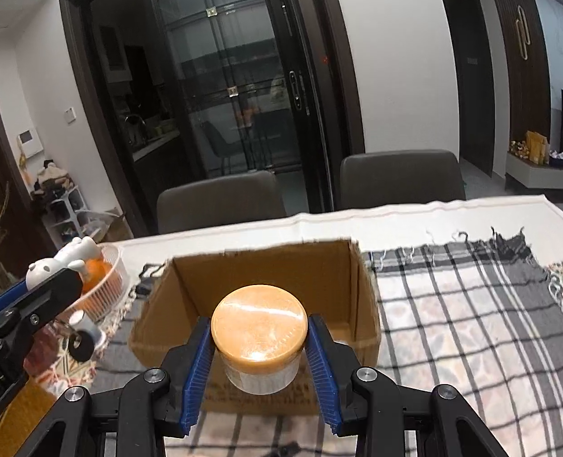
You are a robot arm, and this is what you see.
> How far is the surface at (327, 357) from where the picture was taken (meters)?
Close to 0.084 m.
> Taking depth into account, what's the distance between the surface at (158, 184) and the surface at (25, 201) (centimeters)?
I get 108.2 cm.
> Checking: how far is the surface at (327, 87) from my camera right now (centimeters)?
The surface at (327, 87) sits about 138.9 cm away.
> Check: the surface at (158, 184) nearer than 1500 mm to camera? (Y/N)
N
